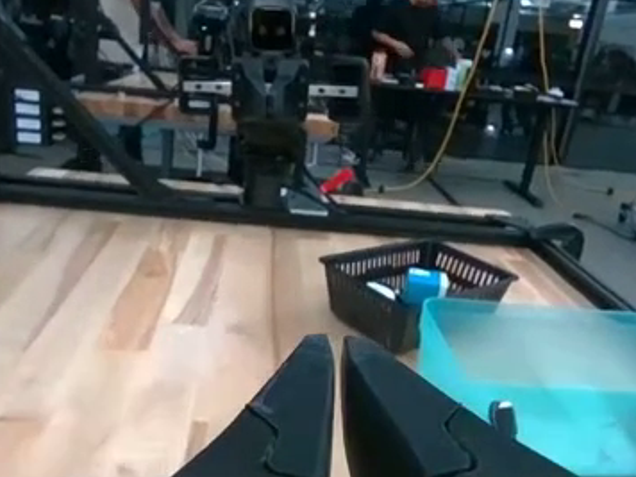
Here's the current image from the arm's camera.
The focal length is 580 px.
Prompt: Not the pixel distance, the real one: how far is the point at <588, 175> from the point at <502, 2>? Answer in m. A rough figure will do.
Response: 1.62 meters

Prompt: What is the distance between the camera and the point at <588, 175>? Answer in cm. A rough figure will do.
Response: 503 centimeters

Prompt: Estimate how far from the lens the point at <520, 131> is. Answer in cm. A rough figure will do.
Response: 478 centimeters

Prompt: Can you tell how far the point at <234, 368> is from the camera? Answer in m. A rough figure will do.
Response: 0.43 meters

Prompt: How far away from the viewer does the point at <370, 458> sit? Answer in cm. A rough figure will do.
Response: 8 centimeters

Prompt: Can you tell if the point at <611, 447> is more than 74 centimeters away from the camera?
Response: no

